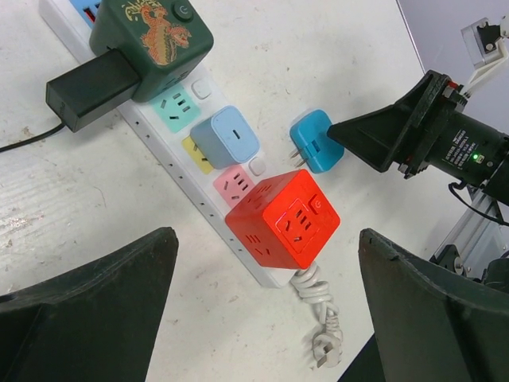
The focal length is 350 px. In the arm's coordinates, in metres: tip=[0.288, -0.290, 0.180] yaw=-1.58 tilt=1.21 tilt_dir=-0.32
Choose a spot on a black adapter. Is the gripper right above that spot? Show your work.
Black adapter: at (89, 88)
Spot straight below the gripper: (145, 250)
Offset right in the image: about -0.063 m
Offset up in the image: about 0.090 m
Image right, in the arm's axes = (cos(yaw), sin(yaw)) = (cos(-1.58), sin(-1.58)) = (-0.009, -1.000)
Image up, in the arm's axes = (-sin(yaw), cos(yaw)) = (1.000, -0.009)
Move = offset right * image right + offset up * image up = -0.063 * (-0.009, -1.000) + 0.090 * (1.000, -0.009) = (0.091, 0.062) m
New position = tip + move = (0.288, -0.290) + (0.091, 0.062) = (0.379, -0.228) m
Distance to move = sqrt(0.091^2 + 0.062^2) = 0.110 m
Lined up (within 0.02 m)? 0.110 >= 0.02, so no
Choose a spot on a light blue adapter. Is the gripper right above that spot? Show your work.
Light blue adapter: at (225, 138)
Spot straight below the gripper: (145, 250)
Offset right in the image: about 0.029 m
Offset up in the image: about 0.080 m
Image right, in the arm's axes = (cos(yaw), sin(yaw)) = (cos(-1.58), sin(-1.58)) = (-0.009, -1.000)
Image up, in the arm's axes = (-sin(yaw), cos(yaw)) = (1.000, -0.009)
Move = offset right * image right + offset up * image up = 0.029 * (-0.009, -1.000) + 0.080 * (1.000, -0.009) = (0.080, -0.030) m
New position = tip + move = (0.288, -0.290) + (0.080, -0.030) = (0.368, -0.320) m
Distance to move = sqrt(0.080^2 + (-0.030)^2) = 0.085 m
Lined up (within 0.02 m)? 0.085 >= 0.02, so no
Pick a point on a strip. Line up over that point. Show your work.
Strip: at (182, 170)
Spot straight below the gripper: (145, 250)
Offset right in the image: about 0.016 m
Offset up in the image: about 0.063 m
Image right, in the arm's axes = (cos(yaw), sin(yaw)) = (cos(-1.58), sin(-1.58)) = (-0.009, -1.000)
Image up, in the arm's axes = (-sin(yaw), cos(yaw)) = (1.000, -0.009)
Move = offset right * image right + offset up * image up = 0.016 * (-0.009, -1.000) + 0.063 * (1.000, -0.009) = (0.063, -0.017) m
New position = tip + move = (0.288, -0.290) + (0.063, -0.017) = (0.351, -0.307) m
Distance to move = sqrt(0.063^2 + (-0.017)^2) = 0.065 m
Lined up before the move (within 0.02 m)? 0.065 >= 0.02, so no
